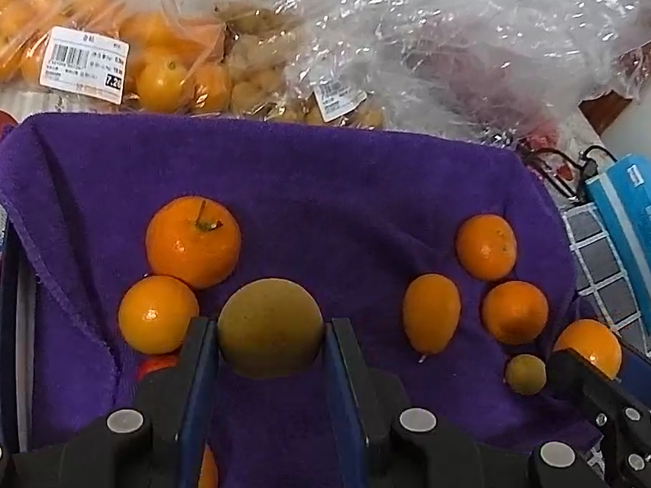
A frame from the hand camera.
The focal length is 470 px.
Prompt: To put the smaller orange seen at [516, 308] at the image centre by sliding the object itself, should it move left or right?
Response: left

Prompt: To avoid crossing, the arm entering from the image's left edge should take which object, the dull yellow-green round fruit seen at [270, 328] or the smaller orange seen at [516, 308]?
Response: the dull yellow-green round fruit

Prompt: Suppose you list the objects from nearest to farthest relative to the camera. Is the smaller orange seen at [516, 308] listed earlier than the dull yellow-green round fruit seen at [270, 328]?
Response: no

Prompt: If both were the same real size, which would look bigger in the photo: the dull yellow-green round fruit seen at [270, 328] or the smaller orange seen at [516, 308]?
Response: the dull yellow-green round fruit

